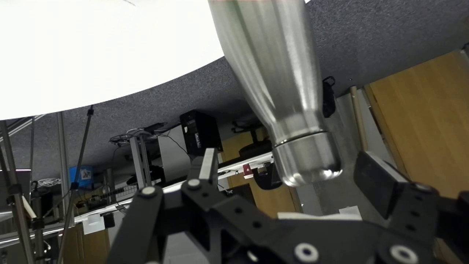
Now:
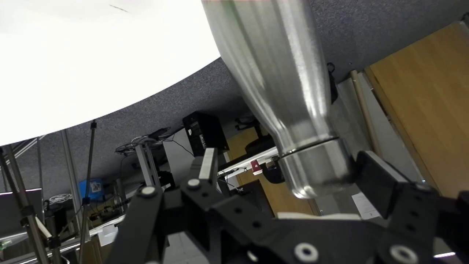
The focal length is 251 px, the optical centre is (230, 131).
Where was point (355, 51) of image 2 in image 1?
[356, 68]
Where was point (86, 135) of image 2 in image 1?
[82, 122]
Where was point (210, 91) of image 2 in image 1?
[210, 91]
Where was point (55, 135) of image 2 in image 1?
[50, 118]
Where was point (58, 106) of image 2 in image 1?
[59, 89]
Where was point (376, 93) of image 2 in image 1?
[373, 112]
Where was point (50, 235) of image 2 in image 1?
[34, 216]
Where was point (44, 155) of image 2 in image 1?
[37, 137]
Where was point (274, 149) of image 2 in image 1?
[267, 153]
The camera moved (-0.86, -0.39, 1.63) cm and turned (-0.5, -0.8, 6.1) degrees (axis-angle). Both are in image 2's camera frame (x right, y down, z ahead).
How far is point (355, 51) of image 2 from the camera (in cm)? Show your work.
Match in image 1: (356, 68)
Lens distortion: small
Corrected for the turn = (356, 68) rotated by (0.5, 0.8, -6.1) degrees = (353, 52)
Parallax in x = 353 - 355 = -2 px, too small to triangulate
Depth by eye ≈ 263.6 cm
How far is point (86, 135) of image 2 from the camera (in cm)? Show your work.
Match in image 1: (82, 122)
Lens distortion: small
Corrected for the turn = (82, 122) rotated by (0.5, 0.8, -6.1) degrees = (86, 135)
Parallax in x = 86 - 86 = 0 px, too small to triangulate
Depth by eye ≈ 222.1 cm
